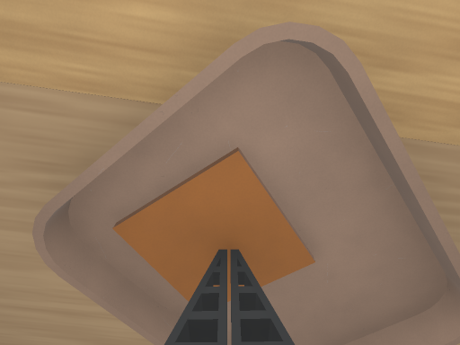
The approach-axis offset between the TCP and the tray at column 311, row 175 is 0.009 meters.
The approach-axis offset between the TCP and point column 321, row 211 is 0.007 meters.
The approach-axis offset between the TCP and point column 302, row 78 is 0.012 meters.
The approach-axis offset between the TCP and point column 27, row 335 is 0.009 meters.
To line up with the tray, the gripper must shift right.
